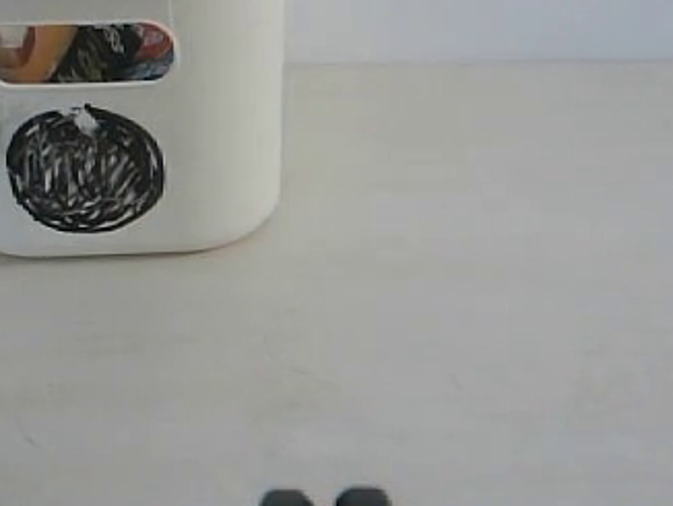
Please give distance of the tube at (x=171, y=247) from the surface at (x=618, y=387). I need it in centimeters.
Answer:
This image doesn't seem to have a tube in it.
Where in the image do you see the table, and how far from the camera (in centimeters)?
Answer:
(x=612, y=352), 42.4cm
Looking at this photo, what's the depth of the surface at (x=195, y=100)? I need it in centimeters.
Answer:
I'd say 43.4cm.
